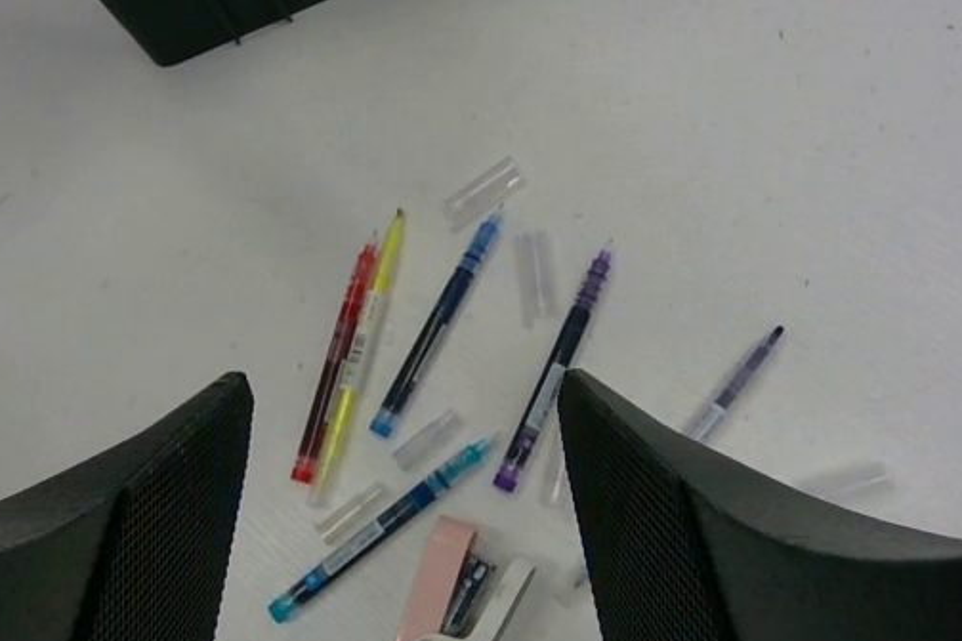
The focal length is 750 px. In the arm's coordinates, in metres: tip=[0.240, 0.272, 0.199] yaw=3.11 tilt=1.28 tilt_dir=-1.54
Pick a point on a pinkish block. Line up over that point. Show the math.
Pinkish block: at (459, 636)
Where the gripper would land: (504, 490)
Offset right in the picture ≈ -0.019 m
Offset up in the picture ≈ -0.056 m
Picture right, in the arm's axes = (cos(yaw), sin(yaw)) = (cos(3.11), sin(3.11)) = (-1.000, 0.032)
Picture up, in the arm's axes = (-sin(yaw), cos(yaw)) = (-0.032, -1.000)
Move = offset right · picture right + offset up · picture up = -0.019 · (-1.000, 0.032) + (-0.056) · (-0.032, -1.000) = (0.021, 0.055) m
Target = tip + move = (0.240, 0.272) + (0.021, 0.055) = (0.261, 0.327) m
Distance to move = √(0.021² + 0.055²) = 0.059 m
Lined up before the move (within 0.02 m)? 0.059 ≥ 0.02, so no
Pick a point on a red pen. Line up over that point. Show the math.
Red pen: at (338, 369)
Where the gripper would land: (504, 490)
Offset right in the picture ≈ -0.074 m
Offset up in the picture ≈ 0.056 m
Picture right, in the arm's axes = (cos(yaw), sin(yaw)) = (cos(3.11), sin(3.11)) = (-1.000, 0.032)
Picture up, in the arm's axes = (-sin(yaw), cos(yaw)) = (-0.032, -1.000)
Move = offset right · picture right + offset up · picture up = -0.074 · (-1.000, 0.032) + 0.056 · (-0.032, -1.000) = (0.072, -0.058) m
Target = tip + move = (0.240, 0.272) + (0.072, -0.058) = (0.312, 0.214) m
Distance to move = √(0.072² + (-0.058)²) = 0.092 m
Lined up before the move (within 0.02 m)? 0.092 ≥ 0.02, so no
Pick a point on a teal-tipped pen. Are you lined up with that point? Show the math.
Teal-tipped pen: at (378, 531)
Where the gripper would land: (504, 490)
Offset right in the picture ≈ -0.055 m
Offset up in the picture ≈ -0.016 m
Picture right, in the arm's axes = (cos(yaw), sin(yaw)) = (cos(3.11), sin(3.11)) = (-1.000, 0.032)
Picture up, in the arm's axes = (-sin(yaw), cos(yaw)) = (-0.032, -1.000)
Move = offset right · picture right + offset up · picture up = -0.055 · (-1.000, 0.032) + (-0.016) · (-0.032, -1.000) = (0.056, 0.014) m
Target = tip + move = (0.240, 0.272) + (0.056, 0.014) = (0.296, 0.286) m
Distance to move = √(0.056² + 0.014²) = 0.058 m
Lined up (within 0.02 m)? 0.058 ≥ 0.02, so no
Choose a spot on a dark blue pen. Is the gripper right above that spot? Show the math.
Dark blue pen: at (436, 329)
Where the gripper would land: (504, 490)
Offset right in the picture ≈ -0.028 m
Offset up in the picture ≈ 0.072 m
Picture right, in the arm's axes = (cos(yaw), sin(yaw)) = (cos(3.11), sin(3.11)) = (-1.000, 0.032)
Picture up, in the arm's axes = (-sin(yaw), cos(yaw)) = (-0.032, -1.000)
Move = offset right · picture right + offset up · picture up = -0.028 · (-1.000, 0.032) + 0.072 · (-0.032, -1.000) = (0.026, -0.073) m
Target = tip + move = (0.240, 0.272) + (0.026, -0.073) = (0.266, 0.199) m
Distance to move = √(0.026² + (-0.073)²) = 0.077 m
Lined up (within 0.02 m)? 0.077 ≥ 0.02, so no
